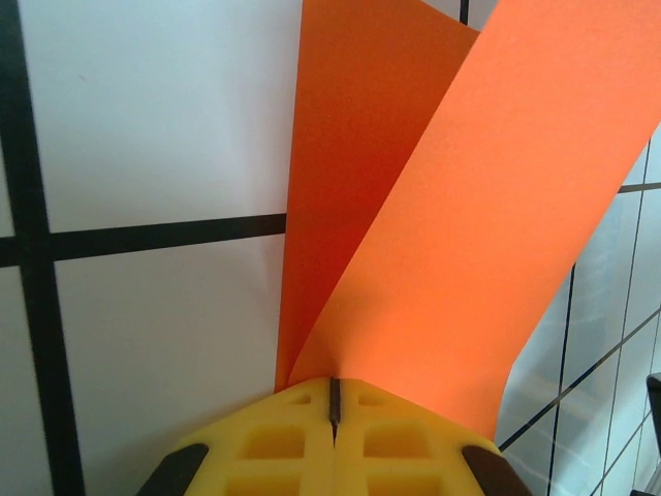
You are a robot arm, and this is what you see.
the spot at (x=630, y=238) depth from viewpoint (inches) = 9.5
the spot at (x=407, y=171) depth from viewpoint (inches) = 3.6
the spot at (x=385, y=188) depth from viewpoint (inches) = 3.8
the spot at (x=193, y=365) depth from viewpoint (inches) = 2.9
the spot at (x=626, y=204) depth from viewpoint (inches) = 8.9
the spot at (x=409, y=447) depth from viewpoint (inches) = 2.8
